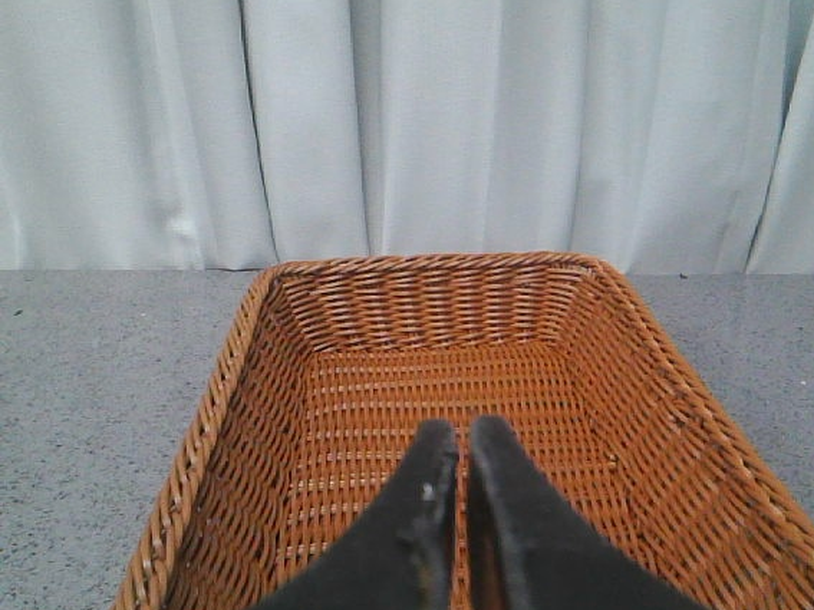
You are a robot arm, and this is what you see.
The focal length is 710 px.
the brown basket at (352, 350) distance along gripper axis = 351 mm.
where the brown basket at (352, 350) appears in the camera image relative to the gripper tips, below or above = Above.
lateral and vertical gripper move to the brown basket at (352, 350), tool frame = Left 70 mm; down 132 mm.
